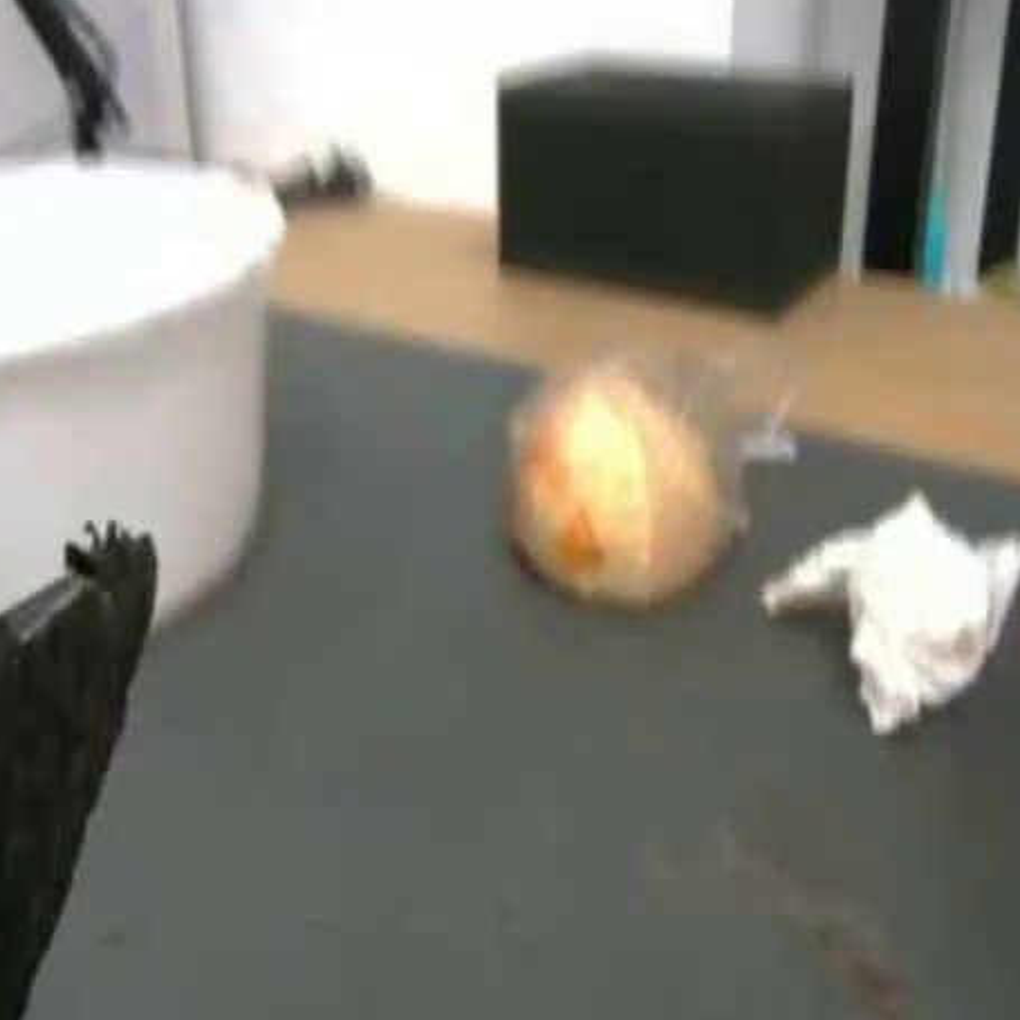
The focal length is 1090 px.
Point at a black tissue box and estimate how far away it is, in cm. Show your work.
Location: (680, 178)
Opposite edges: (499, 164), (844, 200)
Size in the image = √((844 - 499)² + (200 - 164)²) = 347 px
Actual size ≈ 22.8 cm
Depth = focal length · actual size / size in the image = 1090 · 22.8 / 347 = 71.6 cm
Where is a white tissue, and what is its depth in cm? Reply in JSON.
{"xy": [926, 592], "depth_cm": 33.5}
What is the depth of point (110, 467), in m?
0.346
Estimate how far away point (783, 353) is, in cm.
61.0
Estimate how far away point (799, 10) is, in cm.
87.2
